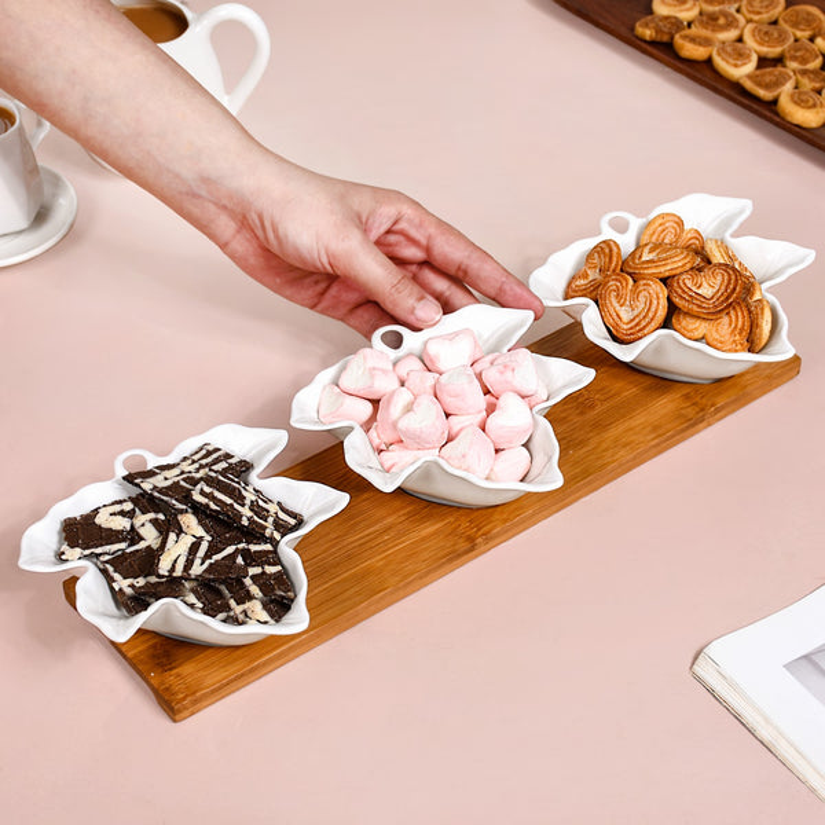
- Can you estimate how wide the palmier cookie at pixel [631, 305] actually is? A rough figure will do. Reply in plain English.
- Around 37 mm across.
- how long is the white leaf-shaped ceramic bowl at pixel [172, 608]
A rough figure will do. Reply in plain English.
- About 152 mm.
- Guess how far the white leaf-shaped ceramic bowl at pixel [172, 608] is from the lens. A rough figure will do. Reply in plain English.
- 732 mm, roughly.
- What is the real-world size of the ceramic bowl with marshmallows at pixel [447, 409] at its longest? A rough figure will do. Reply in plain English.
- Somewhere around 142 mm.
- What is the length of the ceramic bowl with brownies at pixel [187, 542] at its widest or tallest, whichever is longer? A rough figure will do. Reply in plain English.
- Best guess, 150 mm.
